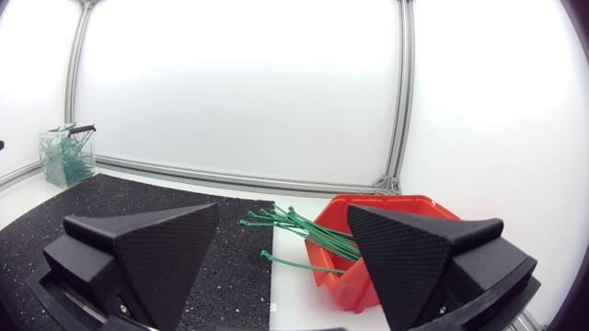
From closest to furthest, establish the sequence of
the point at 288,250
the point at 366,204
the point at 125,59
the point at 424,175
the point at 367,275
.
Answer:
the point at 367,275, the point at 366,204, the point at 288,250, the point at 424,175, the point at 125,59

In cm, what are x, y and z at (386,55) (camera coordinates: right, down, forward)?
(32.6, -32.2, 56.5)

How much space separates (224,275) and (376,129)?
0.583 m

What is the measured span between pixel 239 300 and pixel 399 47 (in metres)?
0.773

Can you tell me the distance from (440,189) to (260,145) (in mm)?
515

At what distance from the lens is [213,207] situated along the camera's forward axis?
9.5 cm

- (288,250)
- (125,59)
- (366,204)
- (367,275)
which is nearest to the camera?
(367,275)

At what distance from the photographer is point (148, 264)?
0.152 feet

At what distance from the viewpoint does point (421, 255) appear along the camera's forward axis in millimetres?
47

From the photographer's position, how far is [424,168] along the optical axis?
48.3 cm

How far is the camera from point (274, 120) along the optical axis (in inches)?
23.94

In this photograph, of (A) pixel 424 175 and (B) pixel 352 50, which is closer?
(A) pixel 424 175

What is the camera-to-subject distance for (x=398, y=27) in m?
0.539

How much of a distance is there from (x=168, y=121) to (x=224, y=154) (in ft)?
0.717

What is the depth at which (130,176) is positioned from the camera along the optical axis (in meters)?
0.565

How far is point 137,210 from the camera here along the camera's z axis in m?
0.366

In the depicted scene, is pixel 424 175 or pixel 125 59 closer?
pixel 424 175

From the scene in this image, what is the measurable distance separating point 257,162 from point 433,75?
58.0 centimetres

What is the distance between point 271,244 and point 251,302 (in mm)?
141

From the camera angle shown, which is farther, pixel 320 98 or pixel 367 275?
pixel 320 98

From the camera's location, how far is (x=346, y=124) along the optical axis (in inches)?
24.20

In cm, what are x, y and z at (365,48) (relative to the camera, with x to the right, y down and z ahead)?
(25.0, -33.5, 56.0)

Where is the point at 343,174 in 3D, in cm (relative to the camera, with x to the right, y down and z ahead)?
(18.4, 6.1, 65.0)
